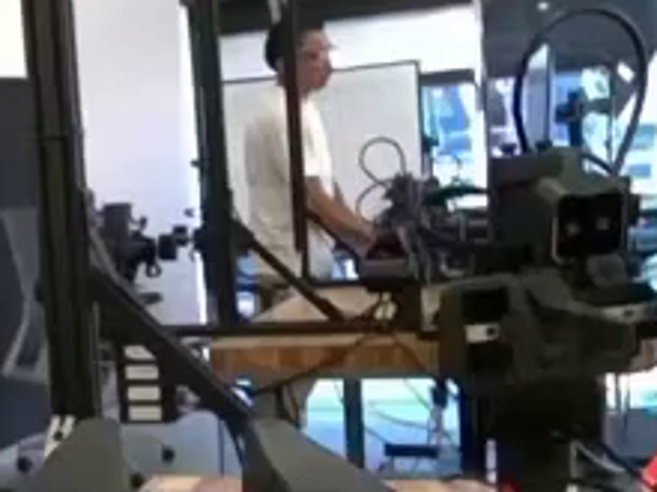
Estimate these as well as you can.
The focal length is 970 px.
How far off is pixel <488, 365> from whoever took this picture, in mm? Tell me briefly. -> From the viewpoint of this photo, pixel <488, 365> is 595 mm away.
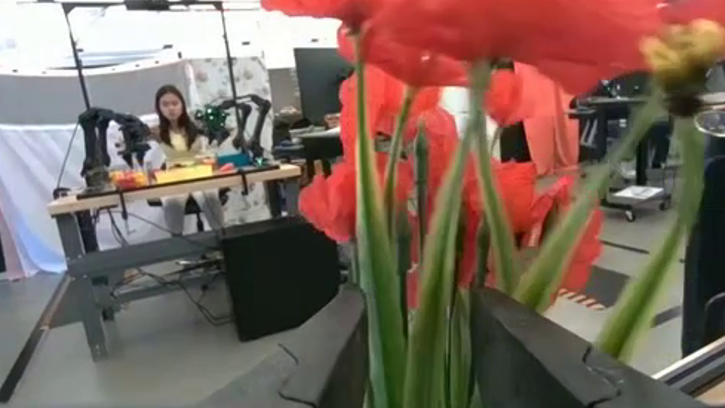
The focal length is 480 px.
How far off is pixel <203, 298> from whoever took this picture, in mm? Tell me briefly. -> From the viewpoint of this photo, pixel <203, 298> is 2940 mm away.
